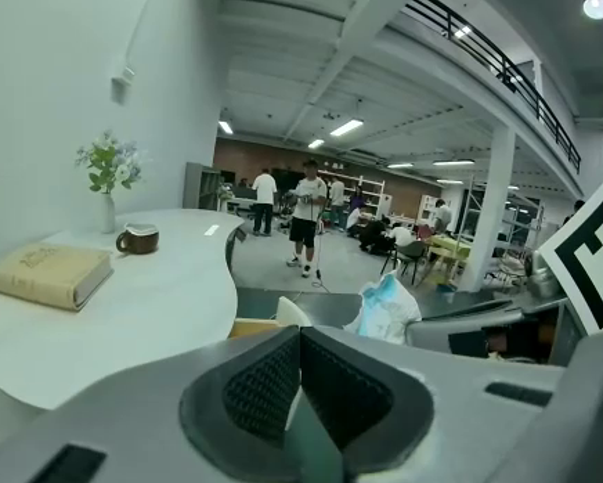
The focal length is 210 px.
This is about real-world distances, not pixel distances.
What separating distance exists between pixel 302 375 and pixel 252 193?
14.245 ft

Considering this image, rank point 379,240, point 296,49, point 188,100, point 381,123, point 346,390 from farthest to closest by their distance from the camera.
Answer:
point 379,240 > point 381,123 > point 296,49 > point 188,100 > point 346,390

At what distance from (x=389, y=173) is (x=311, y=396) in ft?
17.419

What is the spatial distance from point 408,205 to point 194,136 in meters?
4.762

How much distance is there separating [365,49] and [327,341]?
2321mm

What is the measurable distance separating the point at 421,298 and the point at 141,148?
302.7 cm

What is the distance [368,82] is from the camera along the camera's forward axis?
2.357 meters

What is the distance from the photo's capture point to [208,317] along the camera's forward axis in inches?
12.77

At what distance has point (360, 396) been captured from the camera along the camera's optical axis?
69 millimetres

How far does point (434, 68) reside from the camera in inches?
59.39

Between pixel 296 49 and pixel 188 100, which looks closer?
pixel 188 100

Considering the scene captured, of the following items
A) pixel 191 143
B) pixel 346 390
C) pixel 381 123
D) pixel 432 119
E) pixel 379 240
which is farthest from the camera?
pixel 379 240

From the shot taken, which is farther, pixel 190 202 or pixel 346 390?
pixel 190 202

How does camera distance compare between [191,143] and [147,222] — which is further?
[191,143]

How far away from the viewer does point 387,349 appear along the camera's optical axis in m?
0.079

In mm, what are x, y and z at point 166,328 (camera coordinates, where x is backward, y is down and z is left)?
(-271, 134, 201)

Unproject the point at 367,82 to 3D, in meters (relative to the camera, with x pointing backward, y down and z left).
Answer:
(-2.361, -2.174, -0.922)

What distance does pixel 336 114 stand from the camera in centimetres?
359.6

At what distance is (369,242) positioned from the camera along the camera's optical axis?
4508mm

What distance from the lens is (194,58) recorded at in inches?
41.73

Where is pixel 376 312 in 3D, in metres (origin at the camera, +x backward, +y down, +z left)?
(-0.178, 0.064, -0.067)

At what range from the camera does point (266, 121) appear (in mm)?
4320

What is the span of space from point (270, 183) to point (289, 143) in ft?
4.695
